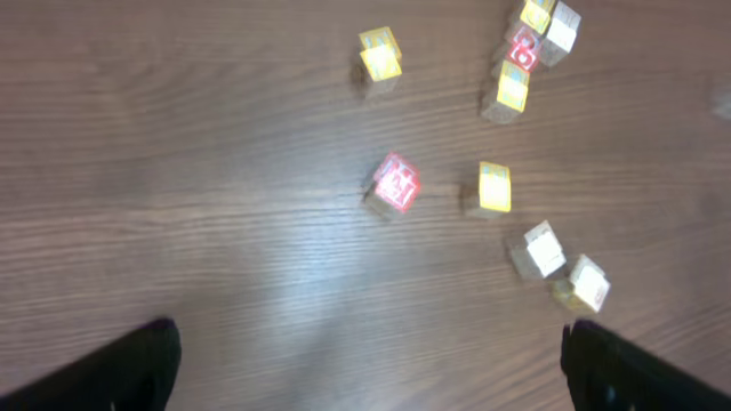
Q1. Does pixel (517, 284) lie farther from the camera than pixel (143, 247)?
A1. Yes

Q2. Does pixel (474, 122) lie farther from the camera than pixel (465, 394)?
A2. Yes

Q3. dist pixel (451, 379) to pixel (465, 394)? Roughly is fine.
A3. About 17 mm

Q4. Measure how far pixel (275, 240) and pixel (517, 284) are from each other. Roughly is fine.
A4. About 220 mm

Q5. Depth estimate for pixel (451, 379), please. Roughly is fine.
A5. About 304 mm

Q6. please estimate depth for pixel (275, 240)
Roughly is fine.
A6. About 293 mm

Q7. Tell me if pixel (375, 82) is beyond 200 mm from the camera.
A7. Yes

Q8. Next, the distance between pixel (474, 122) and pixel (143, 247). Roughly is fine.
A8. About 307 mm

